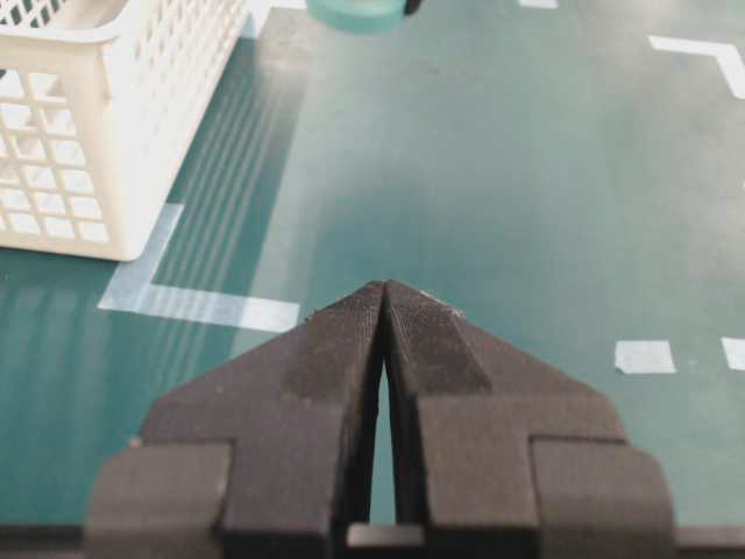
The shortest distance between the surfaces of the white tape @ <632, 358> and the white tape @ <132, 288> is 5.6 inches.
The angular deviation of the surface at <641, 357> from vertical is 90 degrees.
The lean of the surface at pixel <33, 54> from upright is 10 degrees.
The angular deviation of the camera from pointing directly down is 44 degrees.
